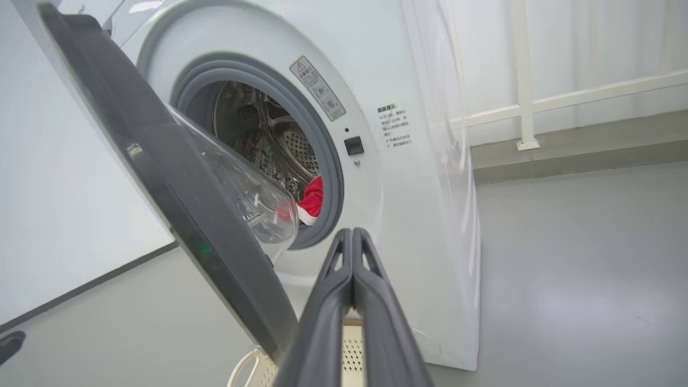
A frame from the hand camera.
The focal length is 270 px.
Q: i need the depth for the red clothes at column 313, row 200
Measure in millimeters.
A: 527 mm
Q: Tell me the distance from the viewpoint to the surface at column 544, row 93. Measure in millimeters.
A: 1011 mm
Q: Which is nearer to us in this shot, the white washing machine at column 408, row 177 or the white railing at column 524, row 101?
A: the white washing machine
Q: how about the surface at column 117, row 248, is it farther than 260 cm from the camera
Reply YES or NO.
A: NO
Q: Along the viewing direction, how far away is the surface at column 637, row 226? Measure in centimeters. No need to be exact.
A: 64 cm
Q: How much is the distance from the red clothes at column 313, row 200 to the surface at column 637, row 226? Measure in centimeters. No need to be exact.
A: 82 cm
